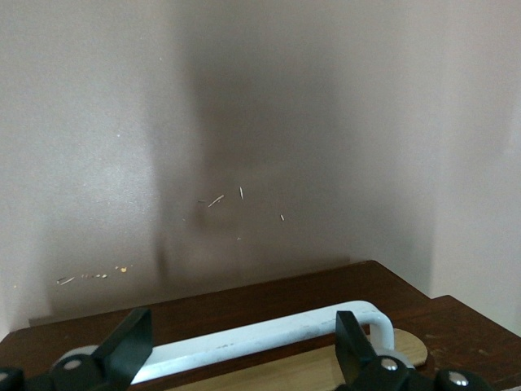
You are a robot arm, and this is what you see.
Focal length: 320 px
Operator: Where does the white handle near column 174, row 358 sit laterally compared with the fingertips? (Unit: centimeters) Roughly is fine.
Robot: Left: 3 cm
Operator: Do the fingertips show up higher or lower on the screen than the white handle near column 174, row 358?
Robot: Higher
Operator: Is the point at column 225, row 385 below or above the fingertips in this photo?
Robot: Below
